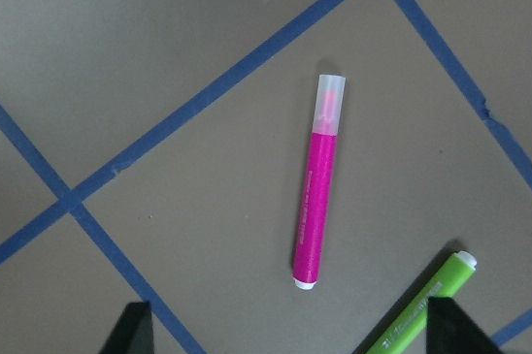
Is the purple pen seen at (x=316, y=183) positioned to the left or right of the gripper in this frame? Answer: Right.
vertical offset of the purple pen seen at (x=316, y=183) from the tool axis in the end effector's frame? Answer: Up: 2.6 cm.
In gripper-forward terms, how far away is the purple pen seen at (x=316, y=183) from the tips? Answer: 10.2 cm.
